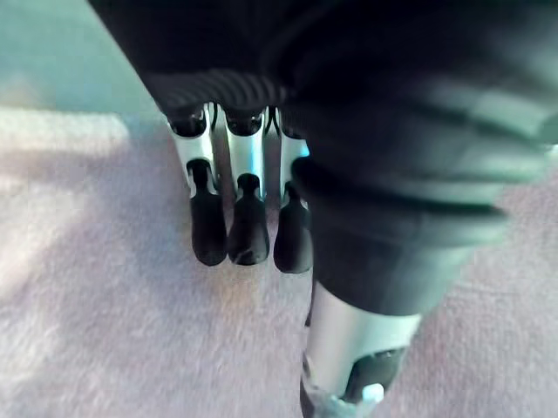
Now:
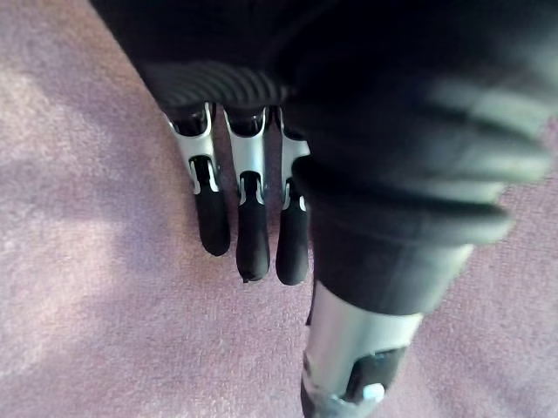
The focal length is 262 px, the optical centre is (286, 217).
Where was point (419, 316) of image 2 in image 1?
on the gripper
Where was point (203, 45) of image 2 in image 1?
on the gripper
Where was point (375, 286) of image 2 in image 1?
on the gripper
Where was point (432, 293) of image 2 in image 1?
on the gripper
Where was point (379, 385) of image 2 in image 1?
on the gripper
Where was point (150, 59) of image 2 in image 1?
on the gripper
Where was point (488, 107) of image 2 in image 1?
on the gripper
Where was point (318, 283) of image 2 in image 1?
on the gripper
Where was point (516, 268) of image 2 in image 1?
out of view
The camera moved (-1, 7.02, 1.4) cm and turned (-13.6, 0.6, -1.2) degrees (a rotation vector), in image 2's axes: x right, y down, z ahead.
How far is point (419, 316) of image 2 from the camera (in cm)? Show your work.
In image 1: it moves with the camera, so can't triangulate
Depth by eye ≈ 7.7 cm
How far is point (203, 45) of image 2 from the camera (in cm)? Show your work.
In image 1: it moves with the camera, so can't triangulate
Depth by eye ≈ 6.5 cm
